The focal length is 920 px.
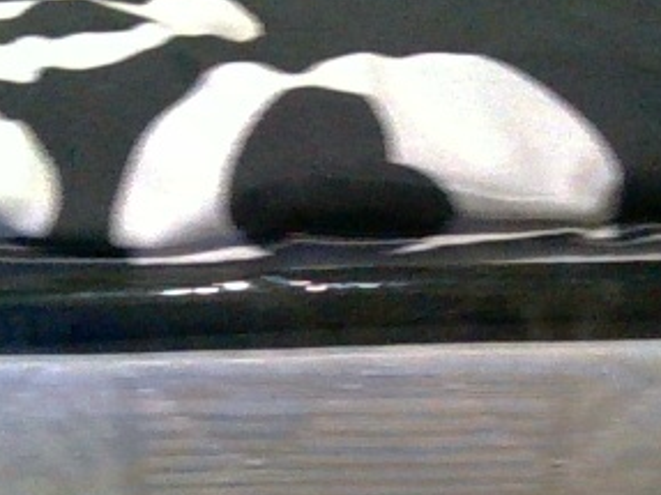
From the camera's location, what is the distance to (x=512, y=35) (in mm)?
251

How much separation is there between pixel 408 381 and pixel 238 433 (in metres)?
0.043

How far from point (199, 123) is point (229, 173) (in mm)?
20

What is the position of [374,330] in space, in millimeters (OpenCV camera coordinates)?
(10, 19, 210)

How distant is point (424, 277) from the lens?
0.207 metres

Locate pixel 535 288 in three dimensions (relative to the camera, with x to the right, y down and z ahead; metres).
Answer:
(0.047, 0.010, 0.209)

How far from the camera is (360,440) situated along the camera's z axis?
0.220 meters

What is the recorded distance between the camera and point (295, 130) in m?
0.223

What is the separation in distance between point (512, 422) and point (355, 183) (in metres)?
0.069

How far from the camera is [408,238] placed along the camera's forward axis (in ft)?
0.706

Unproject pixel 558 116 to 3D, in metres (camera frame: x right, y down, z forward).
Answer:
(0.054, -0.031, 0.222)

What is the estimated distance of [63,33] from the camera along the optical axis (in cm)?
26.7

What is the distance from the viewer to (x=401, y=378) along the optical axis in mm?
213

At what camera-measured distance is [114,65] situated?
0.247 m

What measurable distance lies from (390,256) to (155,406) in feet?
0.213

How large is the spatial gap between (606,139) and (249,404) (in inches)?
4.08

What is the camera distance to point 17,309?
20.4cm

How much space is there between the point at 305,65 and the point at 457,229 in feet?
0.211
